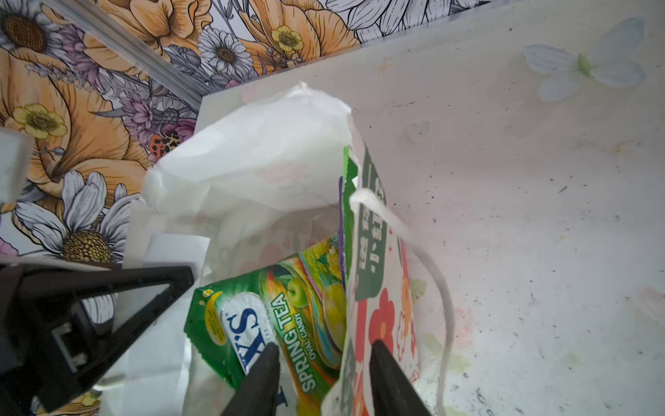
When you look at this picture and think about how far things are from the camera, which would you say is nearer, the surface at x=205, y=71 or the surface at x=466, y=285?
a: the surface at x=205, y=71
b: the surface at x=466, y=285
b
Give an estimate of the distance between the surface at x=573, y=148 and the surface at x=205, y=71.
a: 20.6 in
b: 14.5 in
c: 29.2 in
c
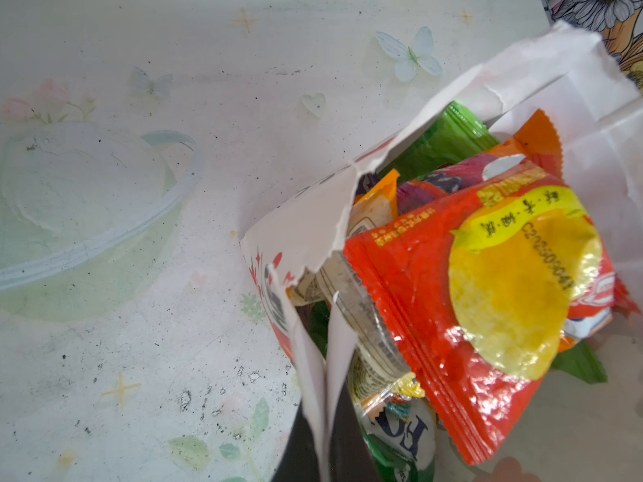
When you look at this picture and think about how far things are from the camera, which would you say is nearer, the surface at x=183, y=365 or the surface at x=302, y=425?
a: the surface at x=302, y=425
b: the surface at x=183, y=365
a
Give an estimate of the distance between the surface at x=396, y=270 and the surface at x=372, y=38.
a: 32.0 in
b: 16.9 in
b
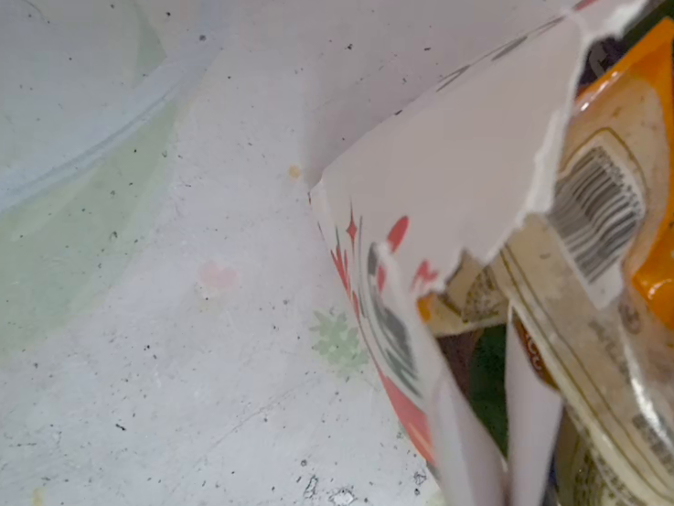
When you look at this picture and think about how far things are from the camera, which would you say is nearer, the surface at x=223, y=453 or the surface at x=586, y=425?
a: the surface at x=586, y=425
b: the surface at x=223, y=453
a
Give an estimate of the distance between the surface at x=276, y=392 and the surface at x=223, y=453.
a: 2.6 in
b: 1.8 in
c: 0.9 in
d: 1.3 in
d
